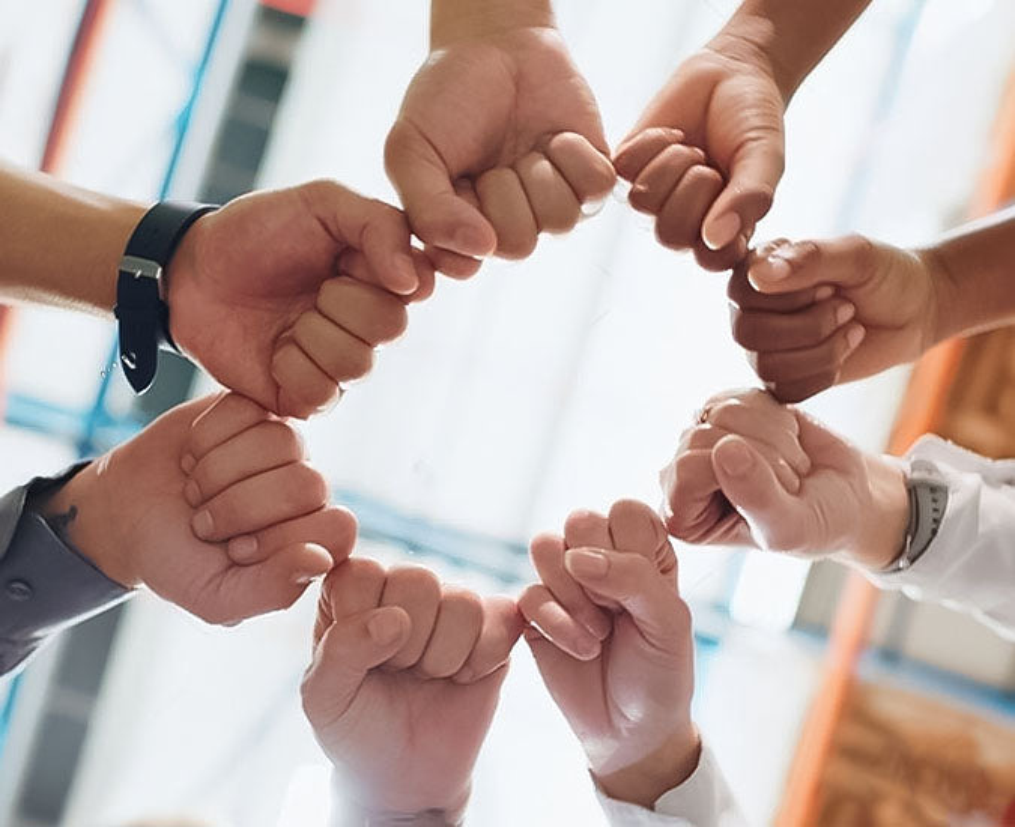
Width of the black watch at (148, 287) greater than 0.01 m? Answer: yes
Tell me how far into the scene the silver wristwatch at (921, 511) sits, measured from the camera. In metres, please. Answer: 0.884 m
Depth estimate for the black watch at (148, 287), please. In metres, please. Answer: 0.784 m
